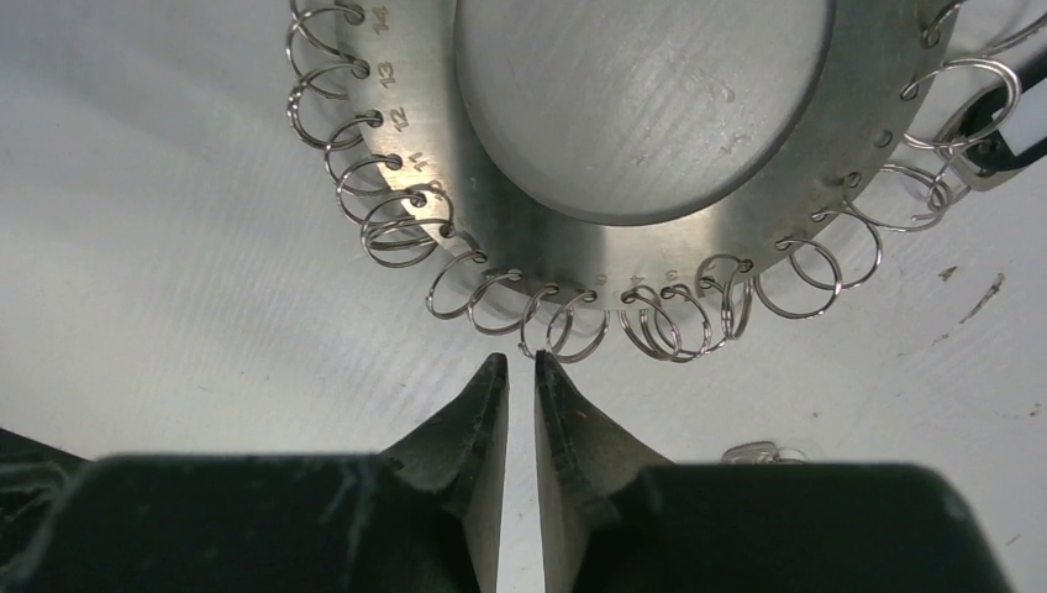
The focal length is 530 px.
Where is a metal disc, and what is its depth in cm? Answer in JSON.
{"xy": [710, 209], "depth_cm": 14.2}
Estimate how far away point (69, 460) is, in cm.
21.0
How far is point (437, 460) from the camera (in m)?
0.07
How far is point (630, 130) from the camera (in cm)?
13.4
